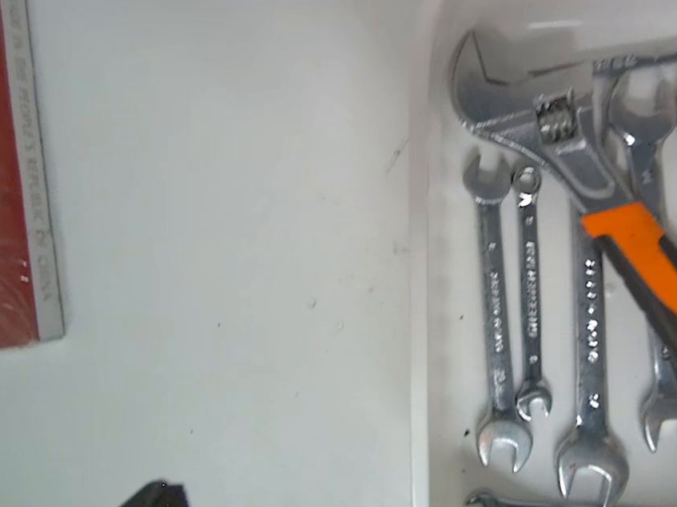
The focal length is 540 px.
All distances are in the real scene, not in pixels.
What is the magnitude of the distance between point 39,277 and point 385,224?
0.467ft

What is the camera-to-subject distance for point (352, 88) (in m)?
0.23

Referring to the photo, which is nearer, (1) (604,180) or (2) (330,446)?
(1) (604,180)

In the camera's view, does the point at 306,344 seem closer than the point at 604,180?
No

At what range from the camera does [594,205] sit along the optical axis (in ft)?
0.67

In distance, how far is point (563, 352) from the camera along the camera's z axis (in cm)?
22.1

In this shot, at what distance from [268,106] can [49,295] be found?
11.6cm

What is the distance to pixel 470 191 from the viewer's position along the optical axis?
0.736ft

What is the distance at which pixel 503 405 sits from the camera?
22.7 centimetres

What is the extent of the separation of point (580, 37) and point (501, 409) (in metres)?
0.15

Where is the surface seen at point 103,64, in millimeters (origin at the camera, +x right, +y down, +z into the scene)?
(-98, -78, 253)

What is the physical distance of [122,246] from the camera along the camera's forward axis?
0.26 meters

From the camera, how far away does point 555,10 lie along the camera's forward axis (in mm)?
212

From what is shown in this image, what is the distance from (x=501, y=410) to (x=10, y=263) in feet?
0.68

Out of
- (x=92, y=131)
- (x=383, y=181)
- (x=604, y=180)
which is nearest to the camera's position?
(x=604, y=180)

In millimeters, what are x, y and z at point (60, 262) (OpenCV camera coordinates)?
(-114, 2, 261)

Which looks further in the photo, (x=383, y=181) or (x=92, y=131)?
(x=92, y=131)

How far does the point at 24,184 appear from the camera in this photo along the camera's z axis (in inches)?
9.78

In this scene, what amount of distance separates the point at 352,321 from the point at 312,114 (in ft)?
0.28

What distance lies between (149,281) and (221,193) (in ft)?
0.15

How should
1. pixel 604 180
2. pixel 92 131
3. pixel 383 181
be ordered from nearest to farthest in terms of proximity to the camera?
pixel 604 180, pixel 383 181, pixel 92 131

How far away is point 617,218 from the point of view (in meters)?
0.20

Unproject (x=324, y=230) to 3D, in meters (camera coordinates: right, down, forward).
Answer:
(-0.004, -0.010, 0.238)
